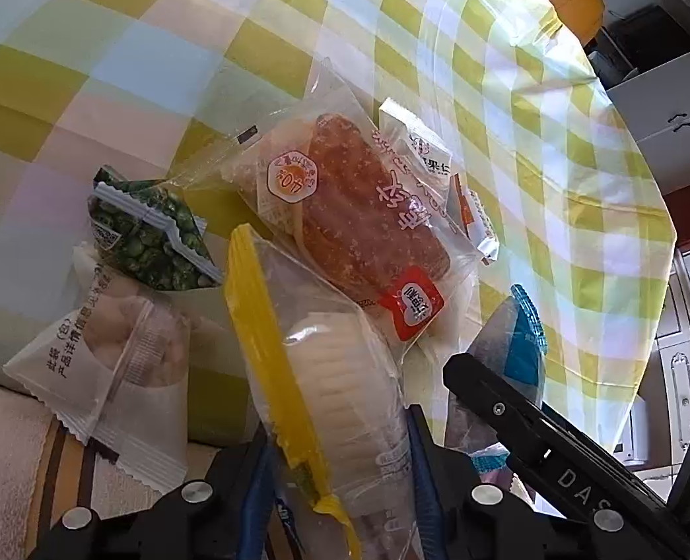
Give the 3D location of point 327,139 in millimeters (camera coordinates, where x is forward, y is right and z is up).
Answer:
(158, -7, 57)

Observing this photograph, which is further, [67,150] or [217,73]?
[217,73]

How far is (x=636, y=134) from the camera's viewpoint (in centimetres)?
168.6

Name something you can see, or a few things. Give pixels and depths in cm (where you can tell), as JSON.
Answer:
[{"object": "green pea packet", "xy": [147, 238], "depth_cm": 11.4}, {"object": "white nut packet", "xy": [114, 367], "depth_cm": 9.5}, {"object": "yellow strip", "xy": [276, 373], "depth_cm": 8.6}, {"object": "long clear-wrapped bread", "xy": [364, 221]}, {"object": "checked tablecloth", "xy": [15, 10]}]

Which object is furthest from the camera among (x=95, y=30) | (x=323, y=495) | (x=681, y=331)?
(x=681, y=331)

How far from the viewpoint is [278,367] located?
86mm

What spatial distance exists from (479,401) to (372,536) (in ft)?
0.27

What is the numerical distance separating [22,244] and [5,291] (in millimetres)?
19

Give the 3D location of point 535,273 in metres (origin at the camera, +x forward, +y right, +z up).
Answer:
(0.392, 0.198, 0.010)

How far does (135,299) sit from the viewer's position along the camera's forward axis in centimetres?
10.7

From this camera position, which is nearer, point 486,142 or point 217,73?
point 217,73

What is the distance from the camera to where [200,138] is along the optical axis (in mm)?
177

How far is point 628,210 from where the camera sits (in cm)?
47.7

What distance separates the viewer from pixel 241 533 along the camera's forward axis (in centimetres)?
6.4

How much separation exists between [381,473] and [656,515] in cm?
9.0

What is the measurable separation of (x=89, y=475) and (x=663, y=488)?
64.11 inches

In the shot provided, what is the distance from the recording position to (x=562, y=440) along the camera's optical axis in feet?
0.36

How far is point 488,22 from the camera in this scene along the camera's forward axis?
479 millimetres
